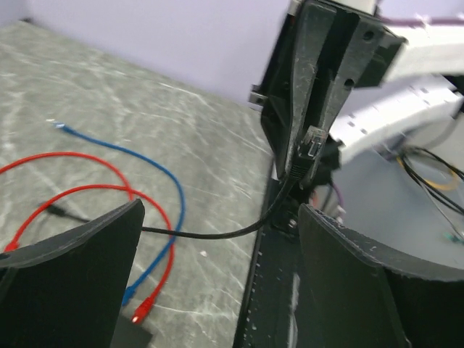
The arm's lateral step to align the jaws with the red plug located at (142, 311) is 10.0 centimeters to the left.
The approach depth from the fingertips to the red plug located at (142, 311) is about 0.7 centimeters.
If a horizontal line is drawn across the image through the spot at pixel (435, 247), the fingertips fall above it.
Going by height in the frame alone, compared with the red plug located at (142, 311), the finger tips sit higher.
